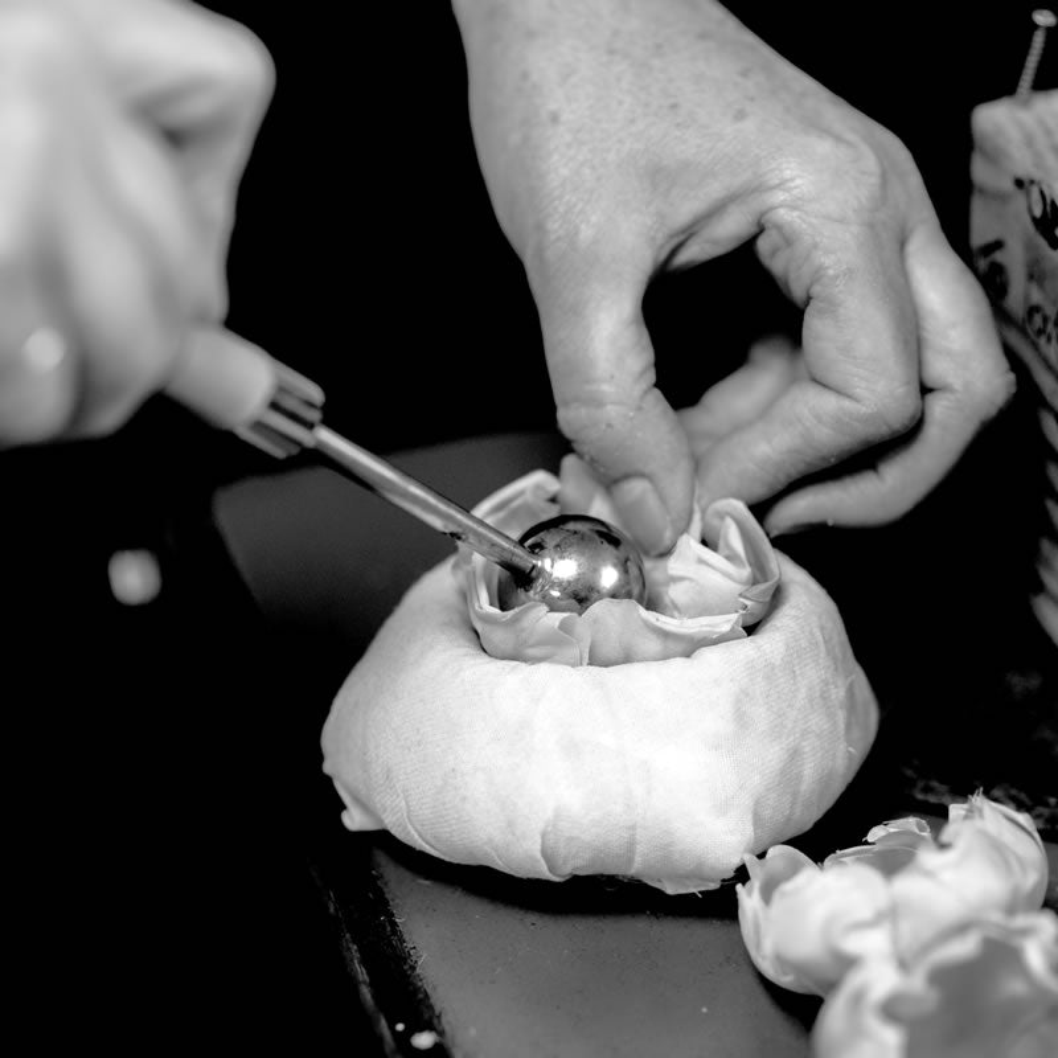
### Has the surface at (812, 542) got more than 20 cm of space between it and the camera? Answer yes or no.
yes

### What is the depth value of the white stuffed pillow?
35.6 cm

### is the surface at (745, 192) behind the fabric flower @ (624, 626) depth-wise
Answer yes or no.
yes

